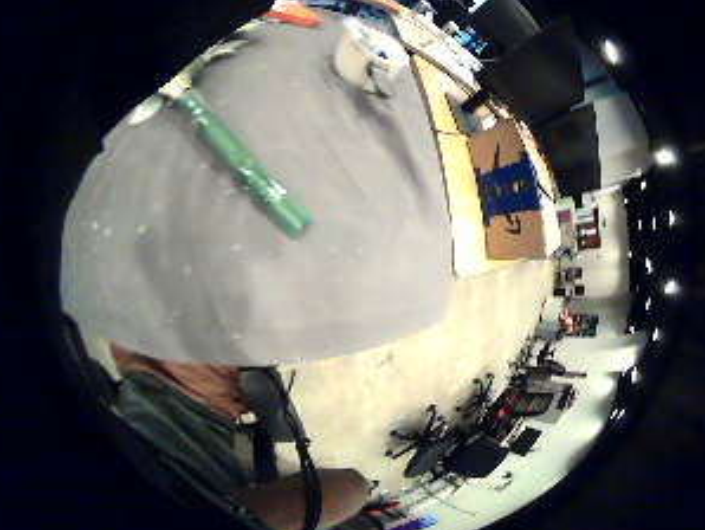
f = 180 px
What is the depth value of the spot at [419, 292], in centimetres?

28.7 cm.

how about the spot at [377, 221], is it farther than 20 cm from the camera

Yes.

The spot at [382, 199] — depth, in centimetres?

25.4 cm.

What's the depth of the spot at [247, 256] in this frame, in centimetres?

18.6 cm.

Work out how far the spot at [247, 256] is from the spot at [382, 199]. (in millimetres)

195 mm.

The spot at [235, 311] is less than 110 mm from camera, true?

No.

